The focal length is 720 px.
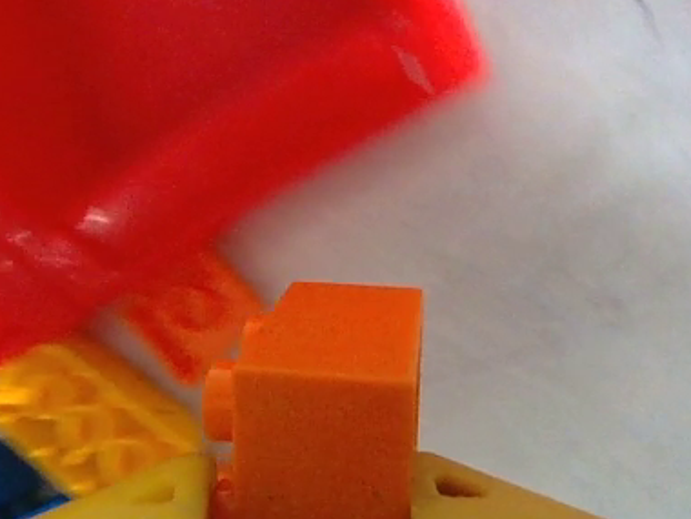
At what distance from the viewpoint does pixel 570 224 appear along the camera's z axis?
0.190 metres

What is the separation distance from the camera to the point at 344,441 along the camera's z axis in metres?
0.073

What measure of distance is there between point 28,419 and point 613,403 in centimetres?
16.0

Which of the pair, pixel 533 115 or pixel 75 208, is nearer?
pixel 75 208

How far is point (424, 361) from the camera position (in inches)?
7.78

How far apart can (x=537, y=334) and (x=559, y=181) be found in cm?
4.0

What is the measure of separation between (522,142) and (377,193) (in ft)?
0.135

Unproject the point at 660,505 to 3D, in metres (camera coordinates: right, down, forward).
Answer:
(0.078, 0.060, 0.184)

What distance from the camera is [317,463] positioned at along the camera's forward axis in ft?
0.243

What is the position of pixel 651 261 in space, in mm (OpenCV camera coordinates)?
(77, 0, 185)

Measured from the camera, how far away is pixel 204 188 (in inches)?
6.82

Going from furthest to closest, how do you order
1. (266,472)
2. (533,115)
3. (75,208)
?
(533,115) > (75,208) > (266,472)

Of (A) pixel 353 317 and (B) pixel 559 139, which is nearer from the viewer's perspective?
(A) pixel 353 317

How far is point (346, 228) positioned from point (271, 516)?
132 mm

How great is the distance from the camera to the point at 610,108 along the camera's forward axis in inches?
7.41

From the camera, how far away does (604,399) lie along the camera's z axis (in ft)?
0.614

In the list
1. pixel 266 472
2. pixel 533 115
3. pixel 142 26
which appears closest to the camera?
pixel 266 472

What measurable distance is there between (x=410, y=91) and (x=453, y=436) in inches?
3.61

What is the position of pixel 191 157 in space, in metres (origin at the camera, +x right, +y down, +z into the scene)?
(-0.037, -0.024, 0.167)

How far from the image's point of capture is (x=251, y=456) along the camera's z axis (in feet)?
0.245

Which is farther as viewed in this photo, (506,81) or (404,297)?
(506,81)

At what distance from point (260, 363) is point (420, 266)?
0.424 ft

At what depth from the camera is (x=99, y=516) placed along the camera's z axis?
2.89 inches
